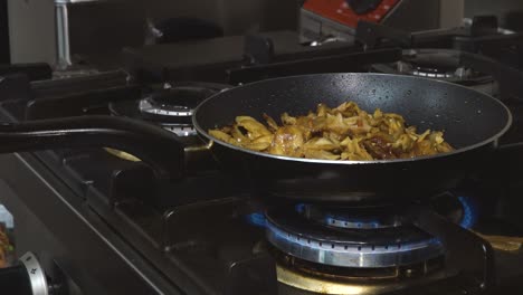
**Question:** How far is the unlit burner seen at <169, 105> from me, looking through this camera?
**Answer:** 152.9 cm

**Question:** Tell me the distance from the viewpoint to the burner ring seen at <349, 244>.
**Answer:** 122.0 cm

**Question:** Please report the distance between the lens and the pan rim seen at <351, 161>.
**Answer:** 122.1 cm

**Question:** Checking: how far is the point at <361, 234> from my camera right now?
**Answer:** 123.6 cm

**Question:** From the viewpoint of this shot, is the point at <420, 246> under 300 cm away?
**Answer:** yes

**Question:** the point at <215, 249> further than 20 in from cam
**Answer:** yes

